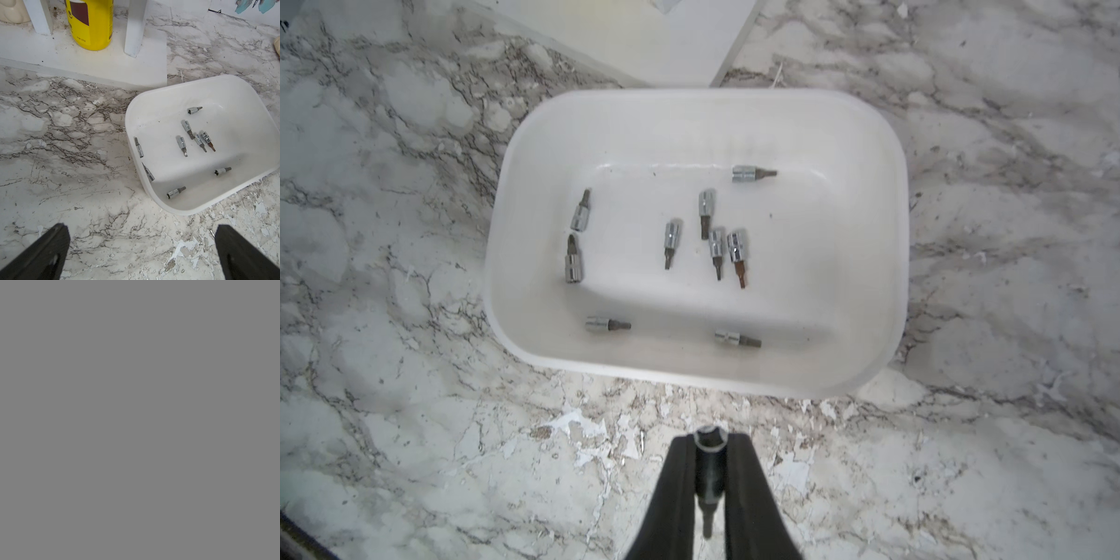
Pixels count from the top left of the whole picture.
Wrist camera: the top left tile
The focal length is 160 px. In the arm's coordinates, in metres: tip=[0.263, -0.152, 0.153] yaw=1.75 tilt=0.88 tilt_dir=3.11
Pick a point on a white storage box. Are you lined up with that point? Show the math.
White storage box: pixel (254, 101)
Going straight down, the gripper lands at: (117, 219)
Error right in the image ≈ 0.229 m
Error up in the image ≈ 0.179 m
Image right, in the arm's axes = (cos(yaw), sin(yaw)) = (cos(1.75), sin(1.75)) = (-0.178, 0.984)
Image up, in the arm's axes = (-sin(yaw), cos(yaw)) = (-0.984, -0.178)
Move = error right × image right + error up × image up = 0.229 × (-0.178, 0.984) + 0.179 × (-0.984, -0.178) = (-0.217, 0.193) m
Target = tip + move = (0.263, -0.152) + (-0.217, 0.193) = (0.046, 0.041) m
Length of the move = √((-0.217)² + 0.193²) = 0.290 m
Lined up (within 0.02 m)? 0.290 ≥ 0.02, so no
